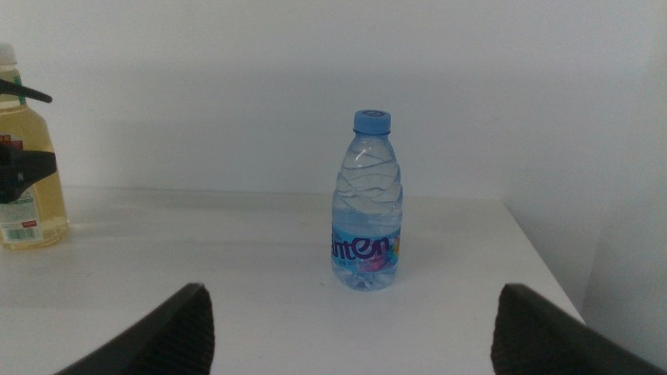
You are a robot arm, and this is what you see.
So how much further back is point [621, 112] than point [20, 259], then? Tell me briefly.
My estimate is 0.121 metres.
So how much further back is point [242, 162] than point [11, 118], then? Tell me briefly.
My estimate is 0.202 metres.
So how much further back is point [102, 84] than point [379, 185], then? Tell me briefly.
My estimate is 0.204 metres.
Compute the depth of point [419, 61] in camera coordinates. Tell me briefly.
0.605 metres or so.
How far from point [621, 112] is point [379, 185]? Tell me briefly.
About 0.394 metres apart.
